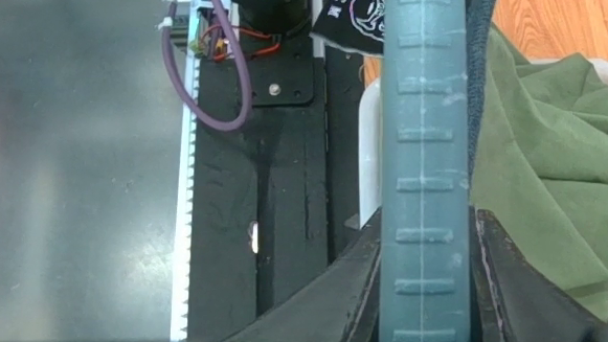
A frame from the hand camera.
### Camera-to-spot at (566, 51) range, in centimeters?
63.6

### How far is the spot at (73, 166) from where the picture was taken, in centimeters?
63.7

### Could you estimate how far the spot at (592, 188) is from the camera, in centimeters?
40.2

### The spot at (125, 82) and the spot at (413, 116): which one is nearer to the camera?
spot at (413, 116)

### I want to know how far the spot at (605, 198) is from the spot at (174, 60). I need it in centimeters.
42.3

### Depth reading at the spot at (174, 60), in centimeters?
66.2

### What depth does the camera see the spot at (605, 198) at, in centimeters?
39.6

